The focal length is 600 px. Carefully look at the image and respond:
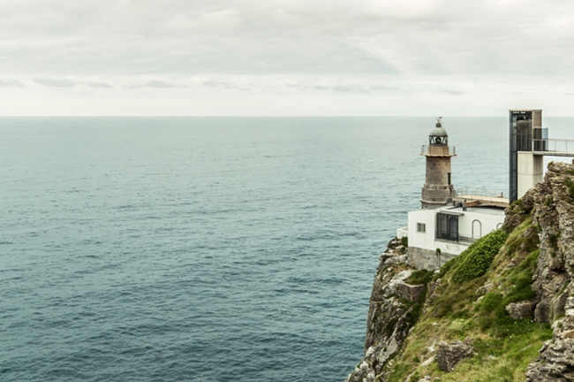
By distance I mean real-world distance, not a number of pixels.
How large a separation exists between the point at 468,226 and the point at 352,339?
68.3 feet

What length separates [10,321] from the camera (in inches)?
2687

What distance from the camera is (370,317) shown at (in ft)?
176

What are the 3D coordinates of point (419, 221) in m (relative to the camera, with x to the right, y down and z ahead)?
(11.82, 2.71, 53.75)

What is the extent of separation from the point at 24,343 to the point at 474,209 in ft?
156

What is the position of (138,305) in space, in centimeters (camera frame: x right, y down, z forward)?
(-1804, 1386, 7325)

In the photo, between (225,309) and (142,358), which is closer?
(142,358)

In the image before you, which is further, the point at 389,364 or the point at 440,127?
the point at 440,127

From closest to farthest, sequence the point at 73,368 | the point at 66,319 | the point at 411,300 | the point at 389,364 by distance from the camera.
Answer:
the point at 389,364 < the point at 411,300 < the point at 73,368 < the point at 66,319

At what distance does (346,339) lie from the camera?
65750mm

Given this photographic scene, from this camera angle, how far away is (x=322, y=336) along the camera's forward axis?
6588cm

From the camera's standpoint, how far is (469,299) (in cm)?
3822

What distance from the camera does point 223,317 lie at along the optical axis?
2771 inches

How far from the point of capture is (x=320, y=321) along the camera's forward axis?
69.8 m

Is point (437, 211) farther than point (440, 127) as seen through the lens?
No

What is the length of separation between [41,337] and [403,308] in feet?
129

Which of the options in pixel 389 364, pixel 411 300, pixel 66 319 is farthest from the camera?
pixel 66 319

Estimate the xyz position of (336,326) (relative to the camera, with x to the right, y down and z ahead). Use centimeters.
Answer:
(569, 1547, 6894)

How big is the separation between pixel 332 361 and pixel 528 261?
3037cm

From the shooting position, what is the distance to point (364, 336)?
2628 inches

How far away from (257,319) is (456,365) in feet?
138

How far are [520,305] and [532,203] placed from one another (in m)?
11.8

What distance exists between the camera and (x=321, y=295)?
78.2 metres
